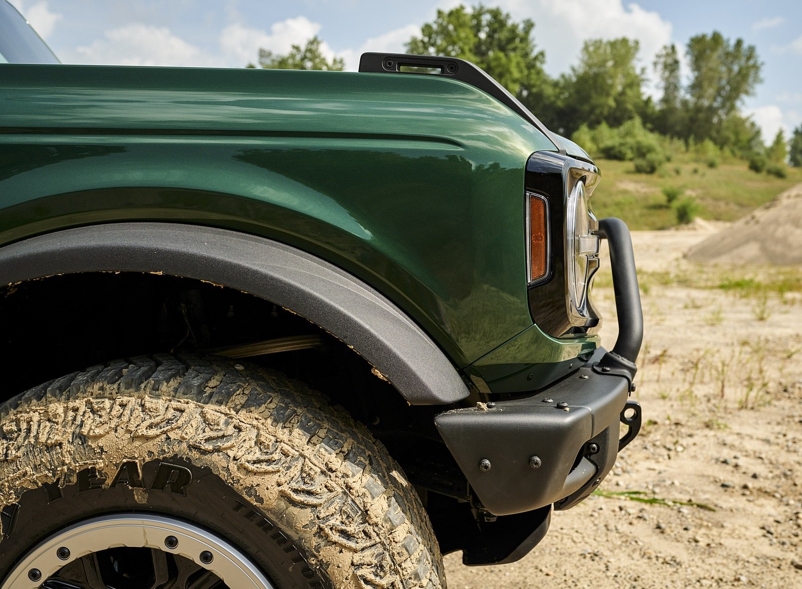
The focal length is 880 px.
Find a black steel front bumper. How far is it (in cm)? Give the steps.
Location: (557, 416)
Edge pixels: (495, 561), (637, 279)
Size in the image = sqrt((637 - 495)**2 + (561 - 279)**2) = 316 px
Physical size ~ 44.1 cm
Depth = focal length * physical size / size in the image = 880 * 44.1 / 316 = 122.8 cm
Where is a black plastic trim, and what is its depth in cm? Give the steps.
Location: (455, 74)
Edge pixels: (364, 53), (565, 148)
Size in the image = sqrt((565 - 364)**2 + (148 - 53)**2) = 222 px
Physical size ~ 33.2 cm
Depth = focal length * physical size / size in the image = 880 * 33.2 / 222 = 131.6 cm
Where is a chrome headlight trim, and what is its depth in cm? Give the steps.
Location: (580, 253)
Edge pixels: (580, 325), (581, 179)
Size in the image = sqrt((581 - 580)**2 + (325 - 179)**2) = 146 px
Physical size ~ 22.4 cm
Depth = focal length * physical size / size in the image = 880 * 22.4 / 146 = 135.0 cm
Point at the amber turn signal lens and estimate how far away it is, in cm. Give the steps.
Location: (537, 238)
Edge pixels: (537, 196), (537, 279)
Size in the image = 279 - 196 = 83 px
Physical size ~ 11.8 cm
Depth = focal length * physical size / size in the image = 880 * 11.8 / 83 = 125.1 cm
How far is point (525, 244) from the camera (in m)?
1.24
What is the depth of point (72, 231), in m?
1.20
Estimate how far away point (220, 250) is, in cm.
119.1
